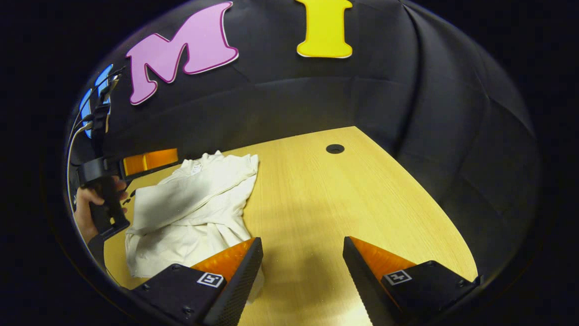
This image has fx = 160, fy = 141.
The spot at 311,167 or the spot at 329,215, which one's closer? the spot at 329,215
Depth-wise, the garment located at 195,212 or the spot at 199,94: which comes first? the garment located at 195,212
What depth does the camera see the spot at 389,240 at (cm)? 19.6 centimeters
distance camera the spot at 339,175
(in cm) 36.2 centimeters
Tell me the distance from the viewpoint to the spot at 403,129. (in cm) 48.3 centimeters
